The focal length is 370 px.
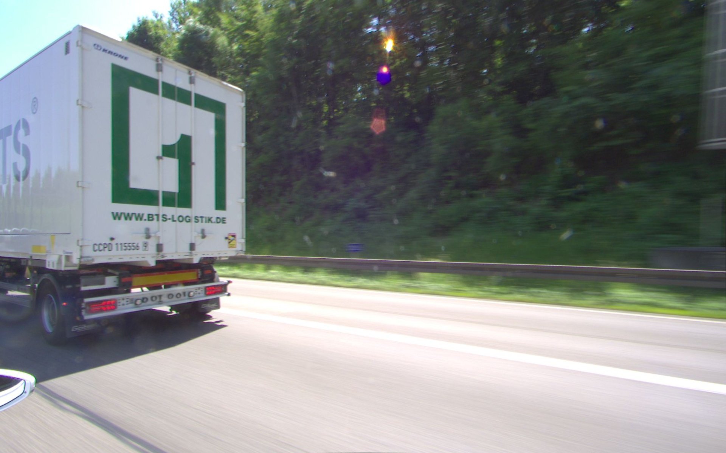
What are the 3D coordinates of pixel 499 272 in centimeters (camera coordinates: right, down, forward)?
(333, 92, 907)

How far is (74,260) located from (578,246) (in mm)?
11884

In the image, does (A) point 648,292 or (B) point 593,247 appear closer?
(A) point 648,292

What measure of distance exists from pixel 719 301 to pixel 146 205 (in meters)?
10.3

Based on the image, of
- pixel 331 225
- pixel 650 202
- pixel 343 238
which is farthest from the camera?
pixel 331 225

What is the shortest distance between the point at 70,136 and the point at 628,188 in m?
14.6

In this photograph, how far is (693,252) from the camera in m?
8.58

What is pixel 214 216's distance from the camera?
5.53 meters

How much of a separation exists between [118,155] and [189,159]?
92 centimetres

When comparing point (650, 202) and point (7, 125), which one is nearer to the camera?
point (7, 125)

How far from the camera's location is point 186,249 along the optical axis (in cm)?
517

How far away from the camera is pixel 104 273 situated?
15.9 ft

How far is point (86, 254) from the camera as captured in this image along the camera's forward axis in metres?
4.45

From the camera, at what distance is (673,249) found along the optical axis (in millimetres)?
9029

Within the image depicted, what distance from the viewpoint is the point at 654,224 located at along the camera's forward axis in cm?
1033

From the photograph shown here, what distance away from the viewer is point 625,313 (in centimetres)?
711

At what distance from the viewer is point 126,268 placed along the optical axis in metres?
5.04

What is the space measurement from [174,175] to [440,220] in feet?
37.0

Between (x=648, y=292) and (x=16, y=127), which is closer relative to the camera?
(x=16, y=127)

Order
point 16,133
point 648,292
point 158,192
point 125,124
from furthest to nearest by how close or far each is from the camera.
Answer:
1. point 648,292
2. point 16,133
3. point 158,192
4. point 125,124

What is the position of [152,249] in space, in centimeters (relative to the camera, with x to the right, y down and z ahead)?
(-269, 19, 474)

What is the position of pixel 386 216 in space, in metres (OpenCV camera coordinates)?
(1.05, -0.74, 17.03)

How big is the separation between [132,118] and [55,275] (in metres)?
2.57
